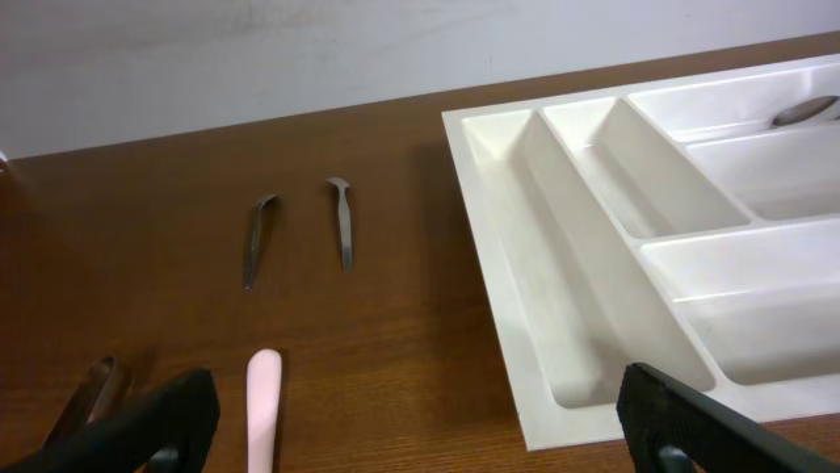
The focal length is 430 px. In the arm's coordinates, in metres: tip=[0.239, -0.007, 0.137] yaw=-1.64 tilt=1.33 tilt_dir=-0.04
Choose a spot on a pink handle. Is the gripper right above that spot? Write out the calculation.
Pink handle: at (264, 365)
Where the gripper would land: below the picture
Error right in the picture ≈ -0.117 m
Error up in the picture ≈ 0.104 m
Picture right, in the arm's axes = (cos(yaw), sin(yaw)) = (cos(-1.64), sin(-1.64)) = (-0.069, -0.998)
Picture up, in the arm's axes = (-sin(yaw), cos(yaw)) = (0.998, -0.069)
Move = error right × picture right + error up × picture up = -0.117 × (-0.069, -0.998) + 0.104 × (0.998, -0.069) = (0.112, 0.110) m
Target = tip + move = (0.239, -0.007) + (0.112, 0.110) = (0.351, 0.103) m
Distance to move = √(0.112² + 0.110²) = 0.157 m
Lined up (within 0.02 m)? 0.157 ≥ 0.02, so no
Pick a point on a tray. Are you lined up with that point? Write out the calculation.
Tray: at (654, 204)
Where the gripper would land: below the picture
Error right in the picture ≈ 0.178 m
Error up in the picture ≈ 0.237 m
Picture right, in the arm's axes = (cos(yaw), sin(yaw)) = (cos(-1.64), sin(-1.64)) = (-0.069, -0.998)
Picture up, in the arm's axes = (-sin(yaw), cos(yaw)) = (0.998, -0.069)
Move = error right × picture right + error up × picture up = 0.178 × (-0.069, -0.998) + 0.237 × (0.998, -0.069) = (0.224, -0.194) m
Target = tip + move = (0.239, -0.007) + (0.224, -0.194) = (0.463, -0.201) m
Distance to move = √(0.224² + (-0.194)²) = 0.296 m
Lined up (within 0.02 m)? 0.296 ≥ 0.02, so no
